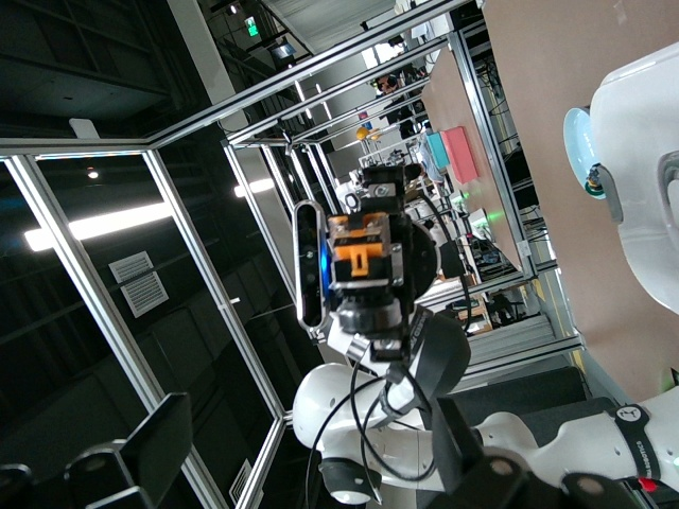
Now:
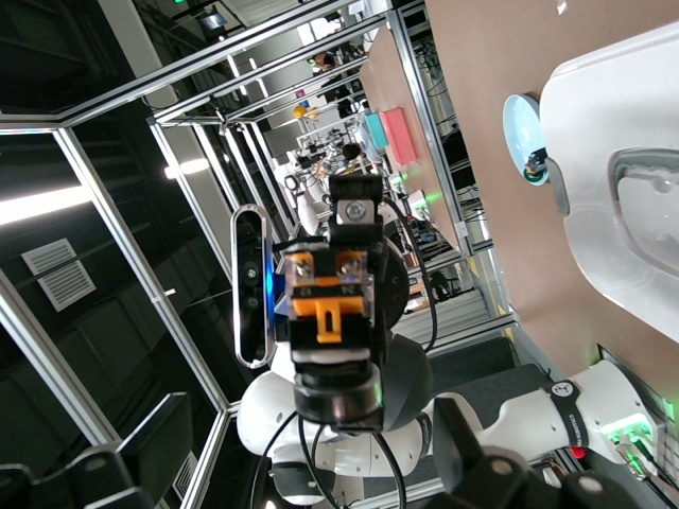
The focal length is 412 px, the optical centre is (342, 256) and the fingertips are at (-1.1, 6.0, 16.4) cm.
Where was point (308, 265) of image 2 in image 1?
[345, 224]
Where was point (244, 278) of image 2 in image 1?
[304, 258]
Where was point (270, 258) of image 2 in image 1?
[323, 244]
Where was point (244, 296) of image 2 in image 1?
[304, 272]
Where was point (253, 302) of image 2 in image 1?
[311, 278]
